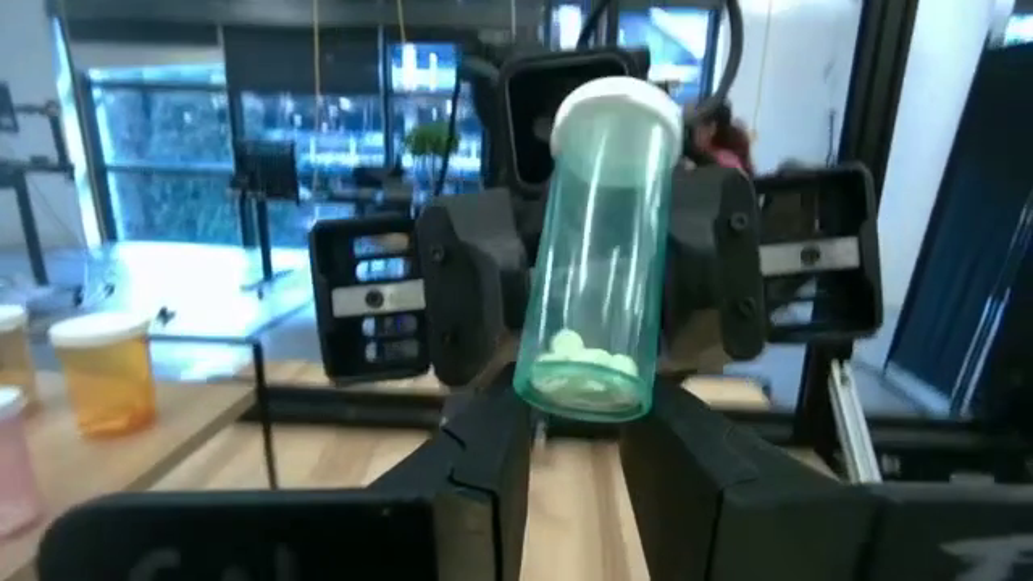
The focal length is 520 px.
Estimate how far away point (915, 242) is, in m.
3.022
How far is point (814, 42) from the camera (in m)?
3.392
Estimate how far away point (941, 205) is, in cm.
281.6
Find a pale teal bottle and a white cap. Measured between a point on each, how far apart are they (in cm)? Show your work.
Pale teal bottle: pixel (586, 362), depth: about 8.5 cm
White cap: pixel (99, 330), depth: about 29.3 cm
Gap in the image plane: about 25.0 cm
Depth gap = 29.3 - 8.5 = 20.8 cm
Straight-line distance = sqrt(gap in the image plane^2 + depth gap^2) = sqrt(25.0^2 + 20.8^2) = 32.5 cm
